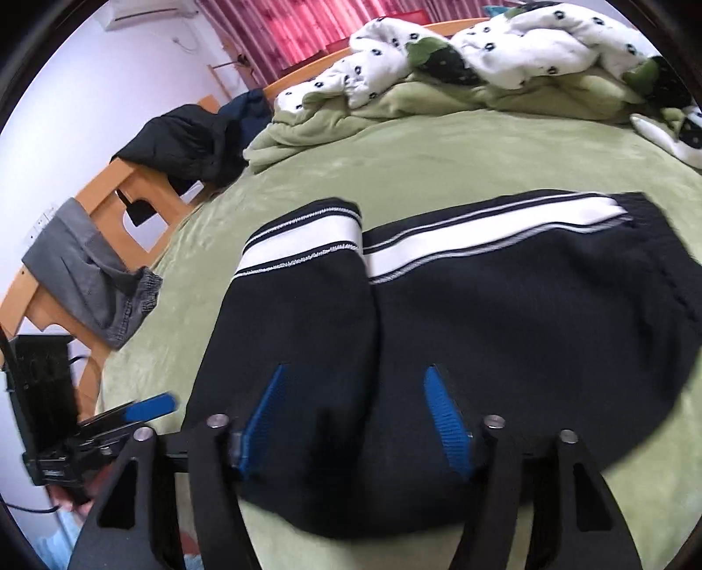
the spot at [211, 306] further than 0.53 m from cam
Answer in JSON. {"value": false}
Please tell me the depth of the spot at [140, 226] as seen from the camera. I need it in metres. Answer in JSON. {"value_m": 0.653}
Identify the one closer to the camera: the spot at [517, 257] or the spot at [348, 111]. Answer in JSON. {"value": "spot at [517, 257]"}
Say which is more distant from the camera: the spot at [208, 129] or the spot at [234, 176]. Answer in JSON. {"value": "spot at [234, 176]"}
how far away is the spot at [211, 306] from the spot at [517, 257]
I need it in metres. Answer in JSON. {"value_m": 0.402}
